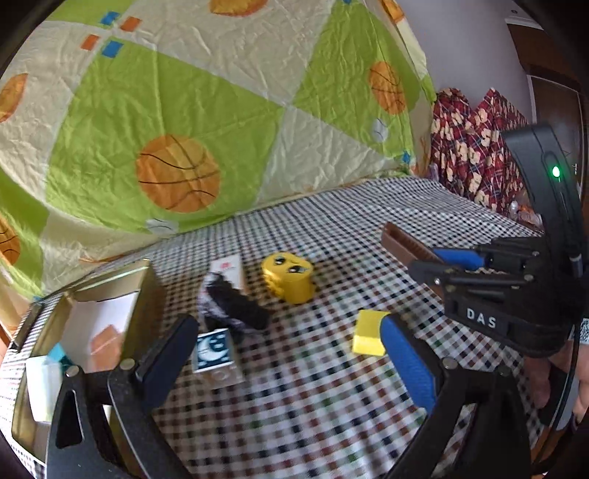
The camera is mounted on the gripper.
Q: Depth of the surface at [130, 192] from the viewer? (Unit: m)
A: Roughly 0.326 m from the viewpoint.
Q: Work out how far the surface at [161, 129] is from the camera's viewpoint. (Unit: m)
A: It's about 0.303 m away.
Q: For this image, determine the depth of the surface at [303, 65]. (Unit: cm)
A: Maybe 34.7 cm.
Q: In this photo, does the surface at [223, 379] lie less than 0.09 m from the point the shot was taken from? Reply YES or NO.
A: NO.
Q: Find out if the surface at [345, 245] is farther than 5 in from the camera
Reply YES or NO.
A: YES.
